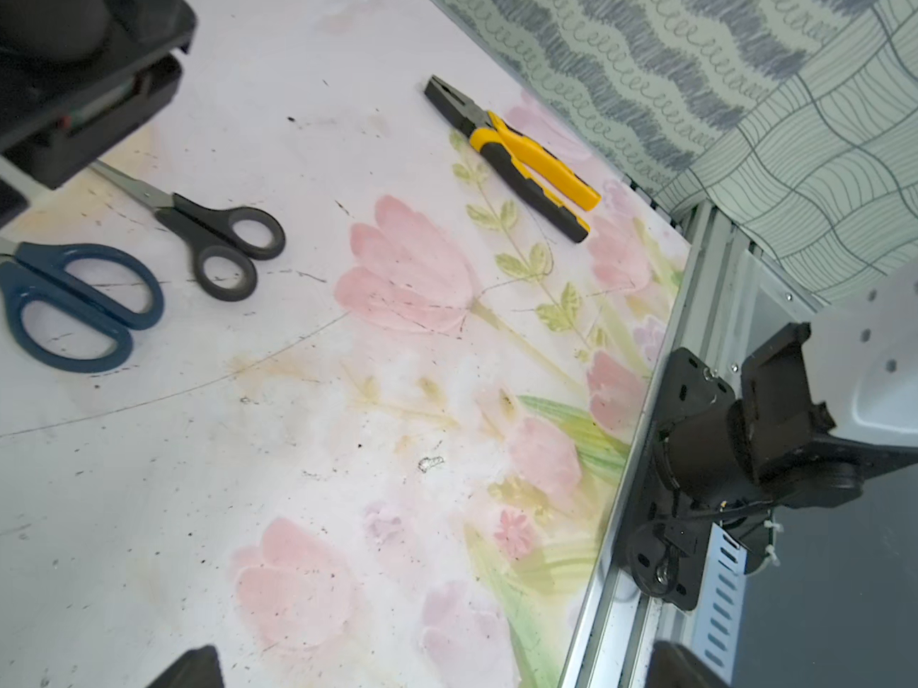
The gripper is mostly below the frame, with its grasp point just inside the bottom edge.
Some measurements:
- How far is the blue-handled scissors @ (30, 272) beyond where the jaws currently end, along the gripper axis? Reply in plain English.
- The fingertips would draw even with the blue-handled scissors @ (30, 272) after a forward move of 17 cm.
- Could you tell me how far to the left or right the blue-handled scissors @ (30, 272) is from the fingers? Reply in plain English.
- To be in line with the blue-handled scissors @ (30, 272), the fingertips should slide 20 cm left.
